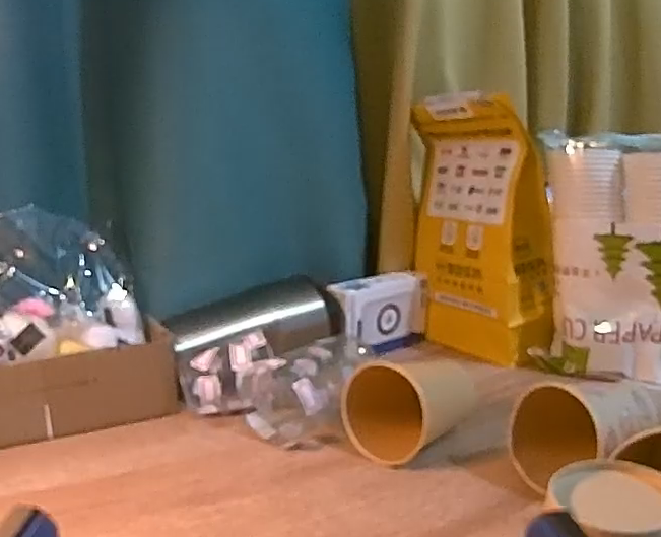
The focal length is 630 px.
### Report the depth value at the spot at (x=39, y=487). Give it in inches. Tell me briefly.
Looks like 14.2 inches.

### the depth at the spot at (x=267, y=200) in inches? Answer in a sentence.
Its depth is about 23.6 inches.

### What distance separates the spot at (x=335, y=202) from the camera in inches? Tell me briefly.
Roughly 25.5 inches.

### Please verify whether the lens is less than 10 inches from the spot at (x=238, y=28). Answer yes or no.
no

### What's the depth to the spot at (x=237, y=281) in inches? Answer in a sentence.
The spot at (x=237, y=281) sits about 23.5 inches away.

